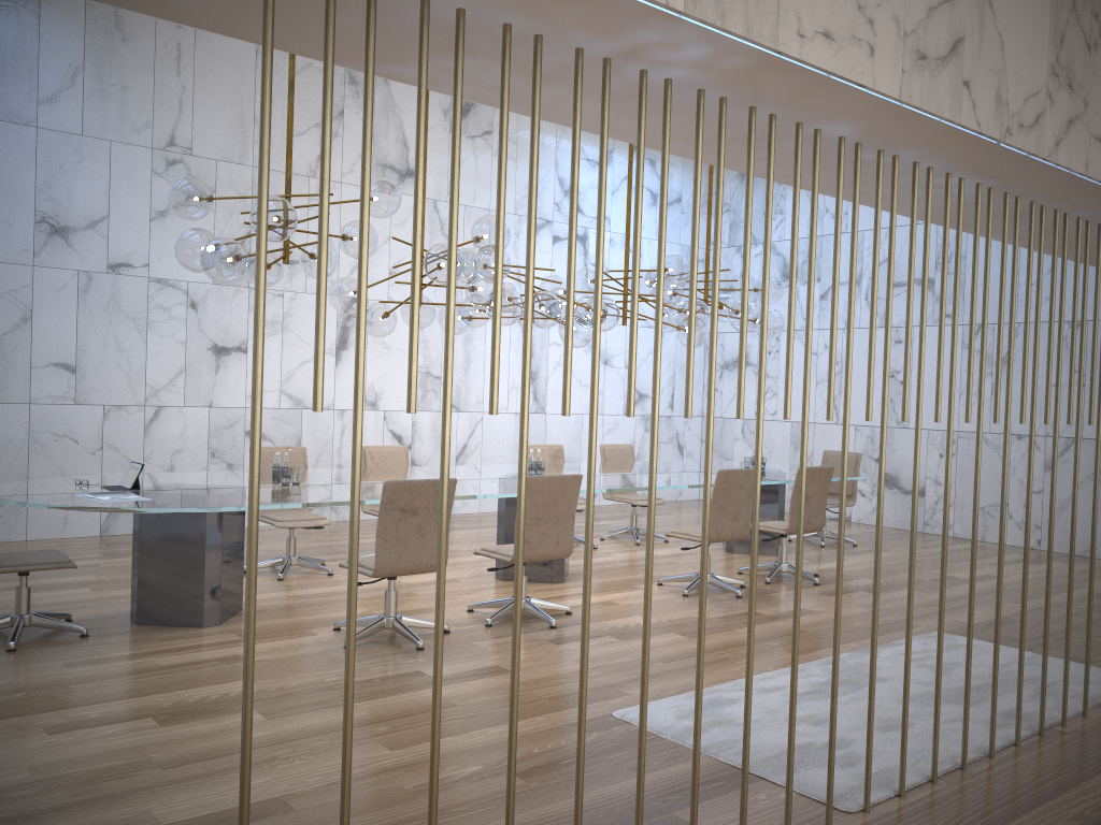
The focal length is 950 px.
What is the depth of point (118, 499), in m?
5.378
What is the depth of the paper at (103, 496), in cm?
555.2
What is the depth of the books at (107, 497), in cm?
546.0
